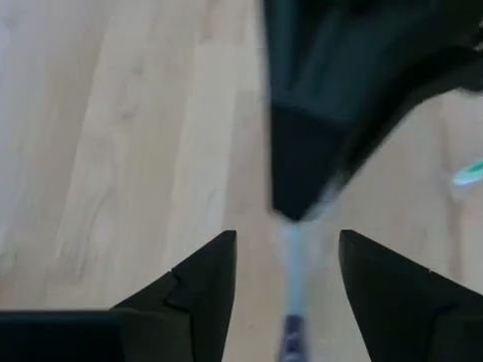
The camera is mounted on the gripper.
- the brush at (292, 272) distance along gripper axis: 5.0 in
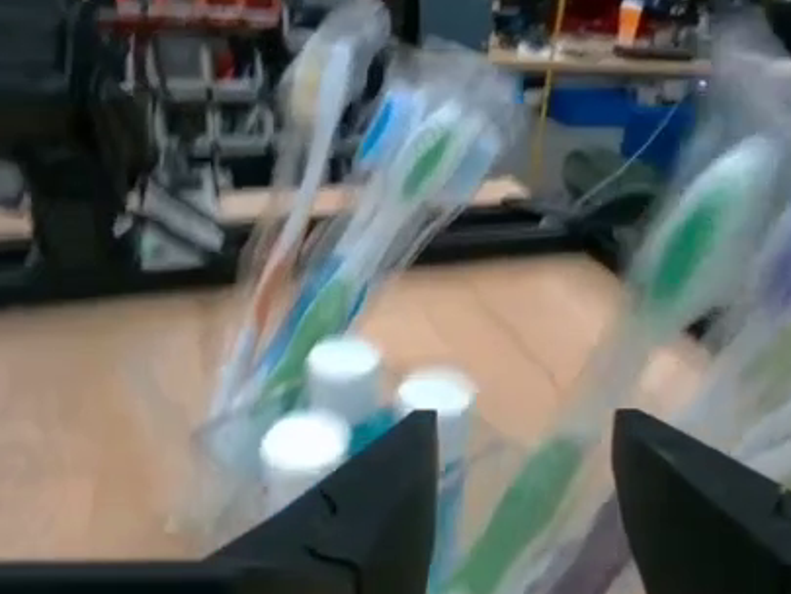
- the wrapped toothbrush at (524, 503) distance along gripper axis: 0.9 in
